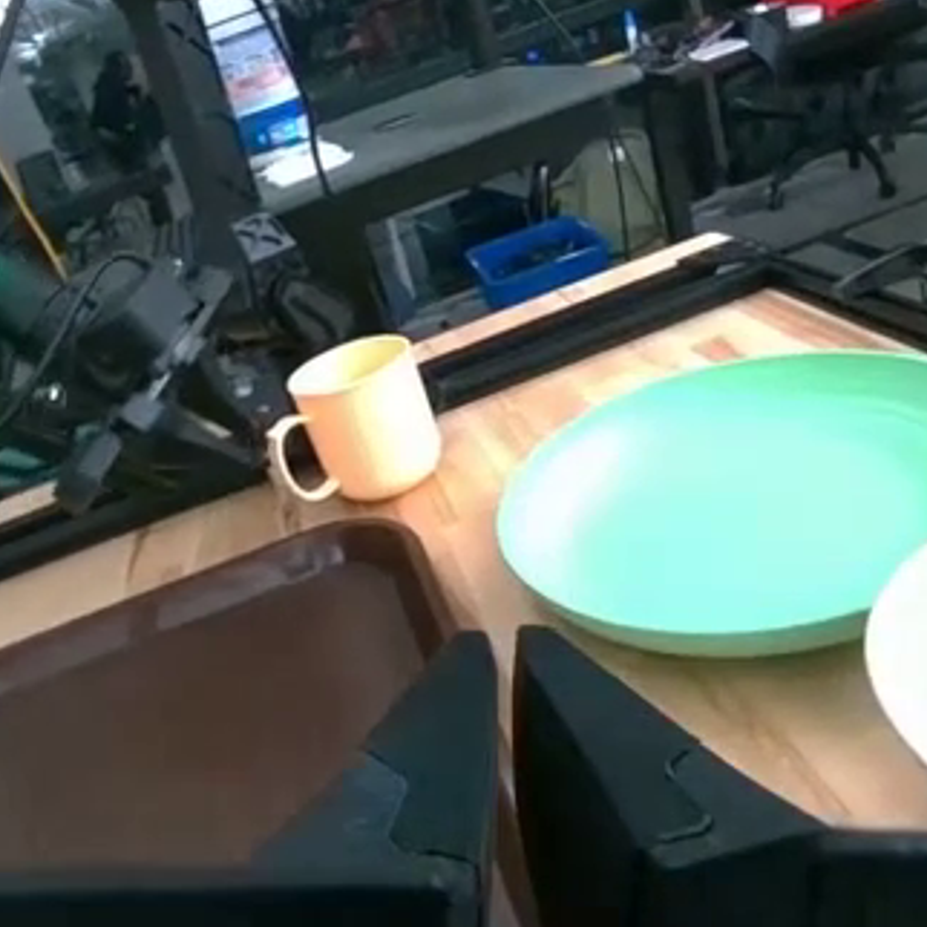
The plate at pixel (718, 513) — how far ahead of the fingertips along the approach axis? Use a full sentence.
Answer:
The remaining forward travel before the fingers are even with the plate at pixel (718, 513) is 0.359 metres.
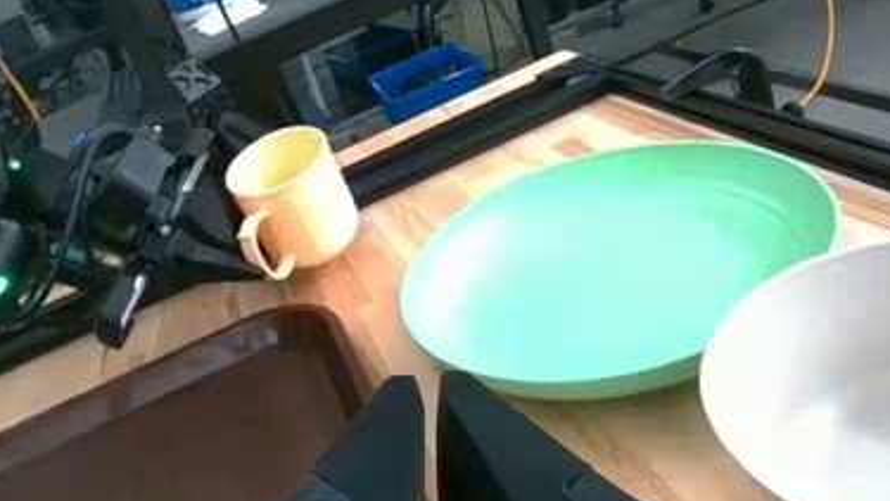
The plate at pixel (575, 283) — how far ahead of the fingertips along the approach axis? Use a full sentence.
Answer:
The remaining forward travel before the fingers are even with the plate at pixel (575, 283) is 0.361 metres.
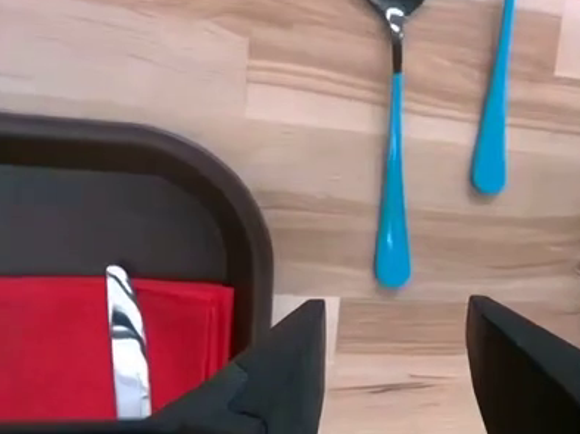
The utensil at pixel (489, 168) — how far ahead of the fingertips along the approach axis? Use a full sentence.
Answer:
The remaining forward travel before the fingers are even with the utensil at pixel (489, 168) is 0.164 metres.
